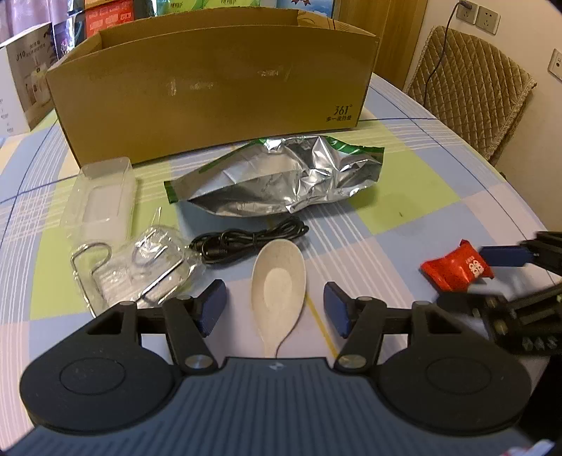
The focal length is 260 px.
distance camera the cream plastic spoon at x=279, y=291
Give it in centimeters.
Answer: 16.2
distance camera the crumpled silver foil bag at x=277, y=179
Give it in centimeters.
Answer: 19.1
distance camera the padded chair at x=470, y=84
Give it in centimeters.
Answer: 57.3
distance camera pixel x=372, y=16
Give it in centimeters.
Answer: 65.2
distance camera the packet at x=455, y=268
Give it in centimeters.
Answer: 15.9
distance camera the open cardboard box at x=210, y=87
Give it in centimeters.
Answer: 20.7
